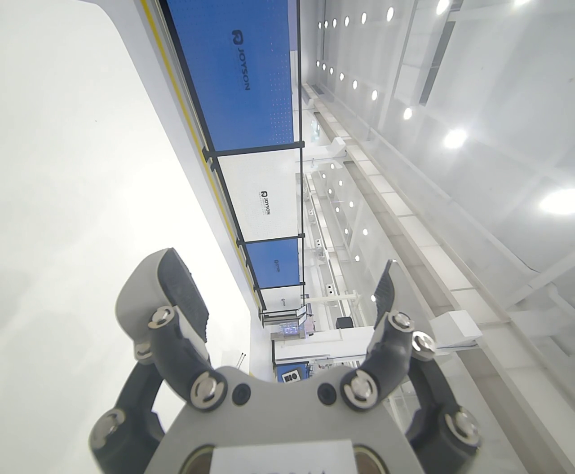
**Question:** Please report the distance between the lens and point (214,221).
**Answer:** The depth is 2.347 m.

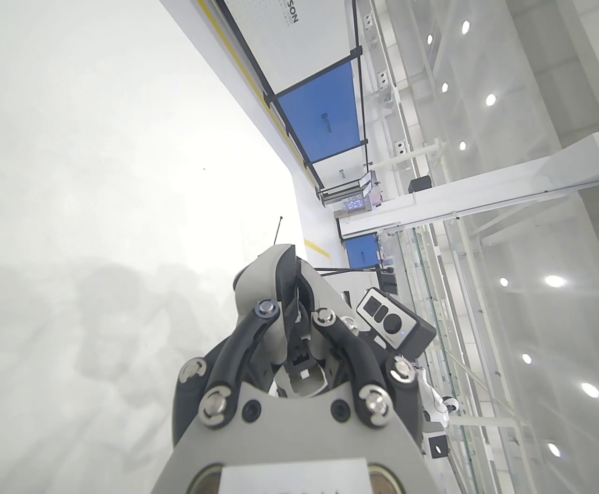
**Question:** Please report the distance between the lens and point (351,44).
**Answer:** The depth is 1.787 m.

